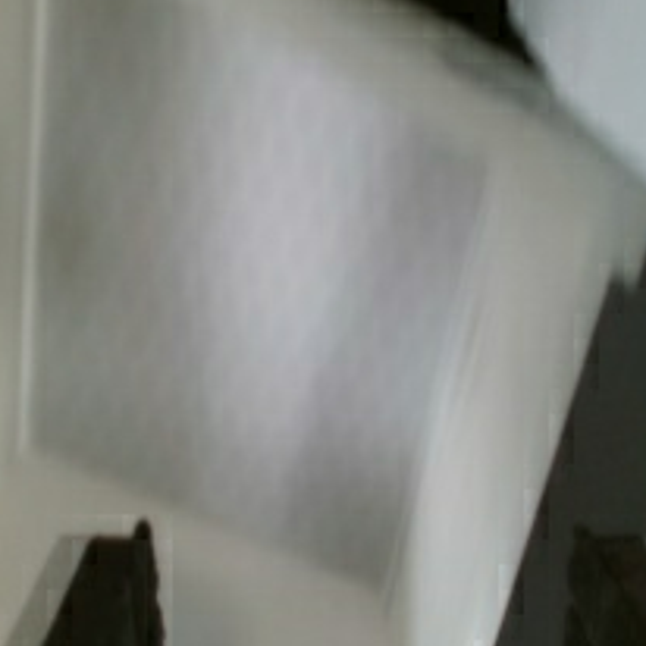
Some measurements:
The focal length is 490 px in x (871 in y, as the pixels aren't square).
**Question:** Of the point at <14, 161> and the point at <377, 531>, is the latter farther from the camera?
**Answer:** Yep.

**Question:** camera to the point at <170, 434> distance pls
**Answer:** Approx. 12.8 cm.

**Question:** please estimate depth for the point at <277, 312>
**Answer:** Approx. 11.9 cm.

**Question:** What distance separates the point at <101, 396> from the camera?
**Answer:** Approx. 12.5 cm.

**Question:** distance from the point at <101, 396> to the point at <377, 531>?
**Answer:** Approx. 7.4 cm.

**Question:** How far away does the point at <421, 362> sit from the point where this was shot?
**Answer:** Approx. 12.2 cm.

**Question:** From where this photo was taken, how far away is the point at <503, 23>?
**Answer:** Approx. 10.3 cm.

